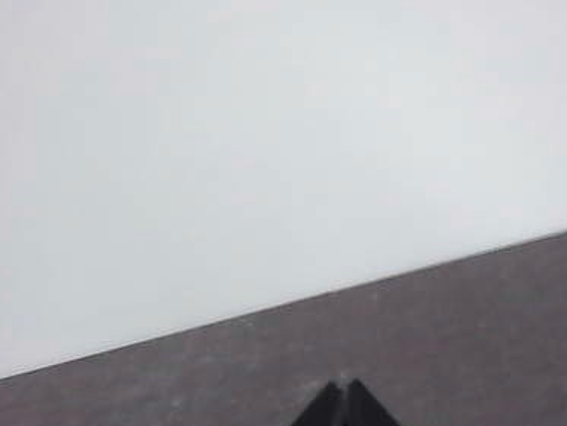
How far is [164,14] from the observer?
693 millimetres

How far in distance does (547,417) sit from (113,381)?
441mm

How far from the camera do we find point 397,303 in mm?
689

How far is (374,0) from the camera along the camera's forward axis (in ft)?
2.224

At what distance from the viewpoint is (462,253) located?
749 mm

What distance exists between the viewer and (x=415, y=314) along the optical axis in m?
0.653

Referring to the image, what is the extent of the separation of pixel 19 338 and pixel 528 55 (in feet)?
2.088

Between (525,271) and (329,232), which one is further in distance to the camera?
(329,232)

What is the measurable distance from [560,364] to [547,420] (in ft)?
0.228

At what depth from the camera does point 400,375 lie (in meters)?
0.550

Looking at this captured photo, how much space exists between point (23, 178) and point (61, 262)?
98mm

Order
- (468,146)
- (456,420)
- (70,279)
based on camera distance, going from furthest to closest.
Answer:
1. (70,279)
2. (468,146)
3. (456,420)

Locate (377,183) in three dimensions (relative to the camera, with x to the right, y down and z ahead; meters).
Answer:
(0.101, -0.032, 0.731)

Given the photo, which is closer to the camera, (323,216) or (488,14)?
(488,14)

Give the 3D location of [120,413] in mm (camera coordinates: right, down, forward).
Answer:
(-148, 183, 635)

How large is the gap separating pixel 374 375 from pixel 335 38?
335 mm

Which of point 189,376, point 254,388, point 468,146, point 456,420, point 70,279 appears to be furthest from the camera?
point 70,279

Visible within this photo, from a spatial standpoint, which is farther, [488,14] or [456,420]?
[488,14]

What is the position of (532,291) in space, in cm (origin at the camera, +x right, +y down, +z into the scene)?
(23.3, 7.3, 62.2)

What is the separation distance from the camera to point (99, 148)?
29.01 inches

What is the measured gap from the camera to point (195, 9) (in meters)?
0.690

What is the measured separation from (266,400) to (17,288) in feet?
1.176

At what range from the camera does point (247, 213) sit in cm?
74.9
